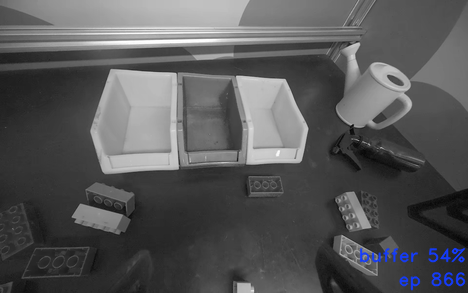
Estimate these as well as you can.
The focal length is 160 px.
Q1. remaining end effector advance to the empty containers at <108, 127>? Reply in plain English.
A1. About 20.1cm along the axis.

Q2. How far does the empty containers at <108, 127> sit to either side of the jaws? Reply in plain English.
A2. That's 19.9cm to the left.

